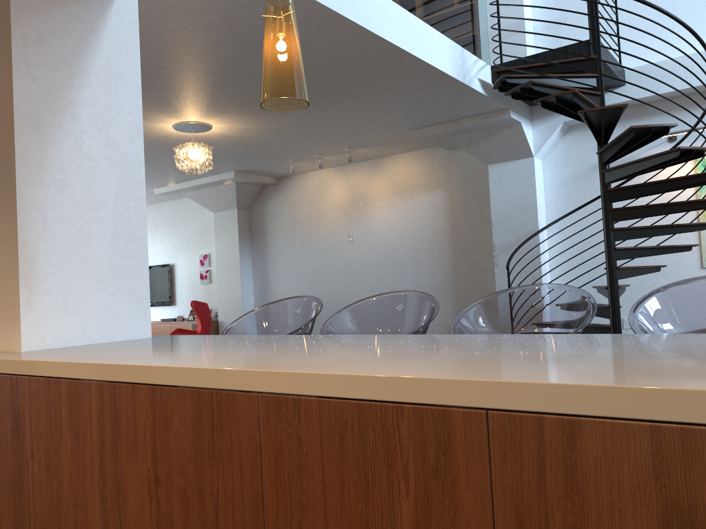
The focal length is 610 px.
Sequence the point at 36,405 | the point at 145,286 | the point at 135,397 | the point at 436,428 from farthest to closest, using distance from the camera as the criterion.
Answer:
1. the point at 145,286
2. the point at 36,405
3. the point at 135,397
4. the point at 436,428

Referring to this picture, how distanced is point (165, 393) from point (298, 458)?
1.53ft

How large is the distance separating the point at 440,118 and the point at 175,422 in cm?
617

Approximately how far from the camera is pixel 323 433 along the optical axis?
129cm

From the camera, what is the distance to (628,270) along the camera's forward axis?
6008 mm

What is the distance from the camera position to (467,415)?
1.10 metres

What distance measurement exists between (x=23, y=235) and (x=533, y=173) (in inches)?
246

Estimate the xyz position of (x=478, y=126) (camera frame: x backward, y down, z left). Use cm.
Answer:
(-730, -165, -150)

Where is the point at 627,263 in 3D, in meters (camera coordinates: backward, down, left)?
(-7.16, -0.01, -3.21)

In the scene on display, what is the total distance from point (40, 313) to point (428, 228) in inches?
263

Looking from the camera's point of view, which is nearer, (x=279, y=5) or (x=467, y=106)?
(x=279, y=5)

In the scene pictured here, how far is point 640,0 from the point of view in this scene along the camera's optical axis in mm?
4978

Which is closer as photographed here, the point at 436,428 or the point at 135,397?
the point at 436,428

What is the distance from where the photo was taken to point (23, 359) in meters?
2.03

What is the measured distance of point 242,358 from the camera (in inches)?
66.2

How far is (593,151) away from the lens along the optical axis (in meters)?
7.39

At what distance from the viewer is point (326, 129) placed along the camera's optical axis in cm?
742

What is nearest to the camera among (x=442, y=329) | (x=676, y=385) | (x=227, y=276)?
(x=676, y=385)

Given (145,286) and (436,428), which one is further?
(145,286)

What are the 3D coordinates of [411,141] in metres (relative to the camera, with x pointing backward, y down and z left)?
(-8.25, -1.66, -0.79)

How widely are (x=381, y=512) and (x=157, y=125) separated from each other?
20.9 ft

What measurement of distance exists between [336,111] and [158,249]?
684 cm

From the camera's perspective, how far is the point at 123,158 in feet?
9.27
